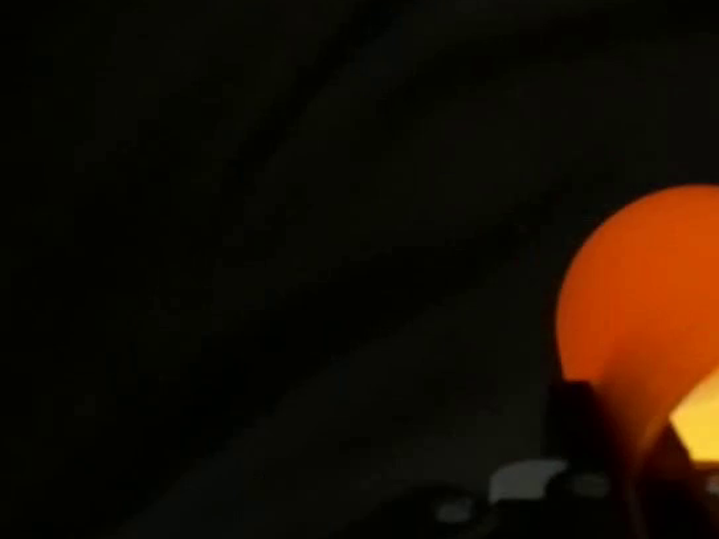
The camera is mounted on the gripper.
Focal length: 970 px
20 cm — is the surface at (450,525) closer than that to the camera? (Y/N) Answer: Y
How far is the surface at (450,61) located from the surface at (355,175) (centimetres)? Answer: About 7.8 cm.
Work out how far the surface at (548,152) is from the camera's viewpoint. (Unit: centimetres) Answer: 49.5 cm, roughly.
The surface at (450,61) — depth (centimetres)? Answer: Roughly 52.0 cm from the viewpoint.
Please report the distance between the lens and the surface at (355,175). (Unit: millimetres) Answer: 517 mm from the camera.
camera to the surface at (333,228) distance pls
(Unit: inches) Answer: 20.2 in.
